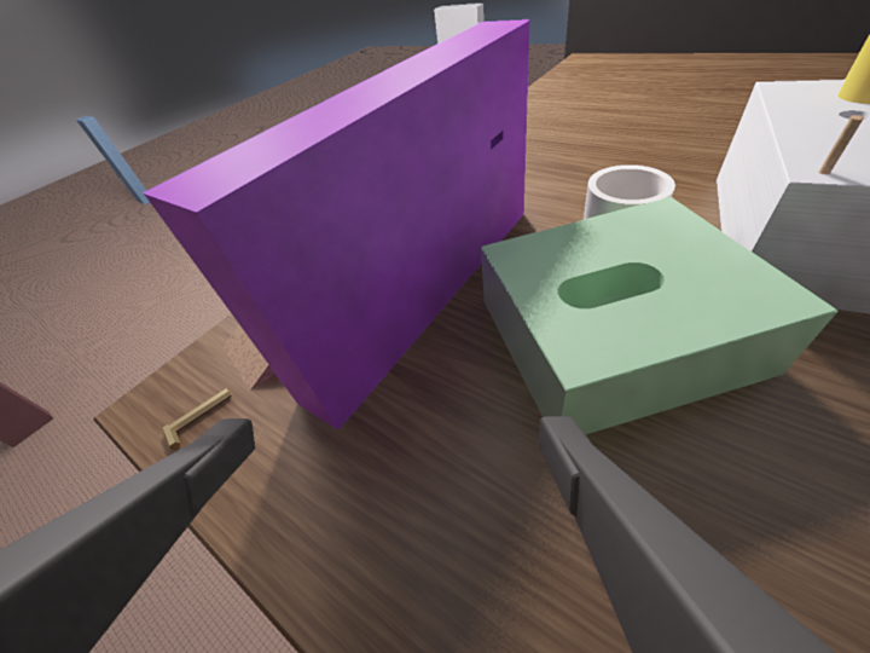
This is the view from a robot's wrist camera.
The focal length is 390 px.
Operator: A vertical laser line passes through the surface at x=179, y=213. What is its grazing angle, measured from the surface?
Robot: 1 degree.
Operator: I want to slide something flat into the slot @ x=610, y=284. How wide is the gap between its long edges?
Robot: 2.2 cm.
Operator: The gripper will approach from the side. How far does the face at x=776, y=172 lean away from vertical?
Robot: 0 degrees.
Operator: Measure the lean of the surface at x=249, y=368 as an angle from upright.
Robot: 61 degrees.
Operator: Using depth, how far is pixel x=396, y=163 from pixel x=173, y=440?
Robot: 18.0 cm.
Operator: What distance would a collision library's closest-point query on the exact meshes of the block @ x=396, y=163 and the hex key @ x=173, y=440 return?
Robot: 4.1 cm.
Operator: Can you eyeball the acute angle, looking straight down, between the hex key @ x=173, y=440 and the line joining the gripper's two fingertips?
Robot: 42 degrees.
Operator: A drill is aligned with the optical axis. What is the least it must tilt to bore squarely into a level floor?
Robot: 44 degrees.
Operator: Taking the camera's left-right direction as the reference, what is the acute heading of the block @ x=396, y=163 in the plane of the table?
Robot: 56 degrees.
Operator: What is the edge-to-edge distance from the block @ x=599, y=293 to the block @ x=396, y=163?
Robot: 2.1 cm.
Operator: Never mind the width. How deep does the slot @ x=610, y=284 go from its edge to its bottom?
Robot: 2.0 cm.
